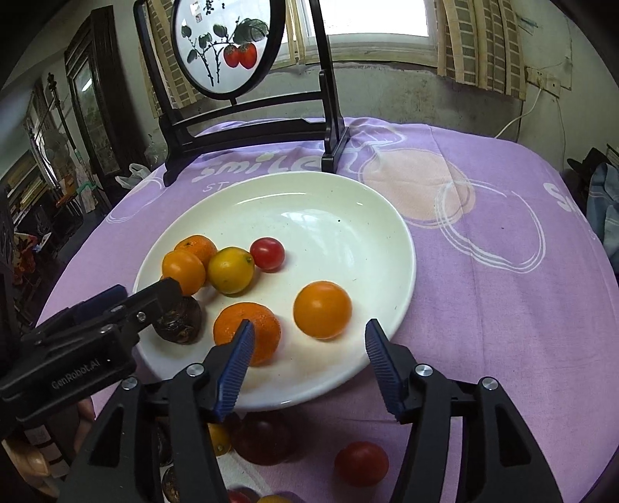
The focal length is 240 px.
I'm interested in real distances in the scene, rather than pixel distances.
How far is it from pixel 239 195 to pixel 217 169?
16.4 cm

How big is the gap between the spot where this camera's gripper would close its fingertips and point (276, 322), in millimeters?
30

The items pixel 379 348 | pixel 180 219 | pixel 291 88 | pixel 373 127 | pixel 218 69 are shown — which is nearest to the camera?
pixel 379 348

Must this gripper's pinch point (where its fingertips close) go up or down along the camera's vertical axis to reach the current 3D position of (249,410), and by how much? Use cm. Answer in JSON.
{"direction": "down", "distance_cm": 4.4}

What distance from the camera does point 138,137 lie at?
108.3 cm

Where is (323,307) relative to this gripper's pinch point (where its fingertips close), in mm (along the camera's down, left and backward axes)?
(-9, -7, -17)

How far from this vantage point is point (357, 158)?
1.098ft

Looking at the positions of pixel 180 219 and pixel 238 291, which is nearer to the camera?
pixel 238 291

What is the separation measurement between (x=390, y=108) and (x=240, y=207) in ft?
2.785

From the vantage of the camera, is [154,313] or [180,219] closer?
[154,313]

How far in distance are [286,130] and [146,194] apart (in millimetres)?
319

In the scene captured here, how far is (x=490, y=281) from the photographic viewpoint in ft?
0.546

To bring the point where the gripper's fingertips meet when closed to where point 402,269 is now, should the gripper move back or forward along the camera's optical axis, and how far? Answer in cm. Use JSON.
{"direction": "forward", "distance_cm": 3.6}

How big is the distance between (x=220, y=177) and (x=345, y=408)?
36.9 centimetres

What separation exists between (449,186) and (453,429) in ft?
0.845

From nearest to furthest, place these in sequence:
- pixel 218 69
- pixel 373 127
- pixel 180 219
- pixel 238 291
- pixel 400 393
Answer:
1. pixel 400 393
2. pixel 238 291
3. pixel 180 219
4. pixel 218 69
5. pixel 373 127

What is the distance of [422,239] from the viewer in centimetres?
21.4

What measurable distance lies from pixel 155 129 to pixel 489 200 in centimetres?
166.7

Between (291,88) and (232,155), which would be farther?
(291,88)

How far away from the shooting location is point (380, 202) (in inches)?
8.38

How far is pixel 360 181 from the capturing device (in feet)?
0.961

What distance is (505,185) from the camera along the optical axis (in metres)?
0.235

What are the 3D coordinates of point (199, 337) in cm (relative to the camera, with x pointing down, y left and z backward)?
(6.1, 9.2, -17.4)

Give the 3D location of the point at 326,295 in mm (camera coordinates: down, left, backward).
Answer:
(20, -10, -149)

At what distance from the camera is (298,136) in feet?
1.156

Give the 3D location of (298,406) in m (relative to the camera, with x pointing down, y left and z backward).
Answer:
(0.096, 0.008, -0.140)

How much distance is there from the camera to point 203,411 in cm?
5.9
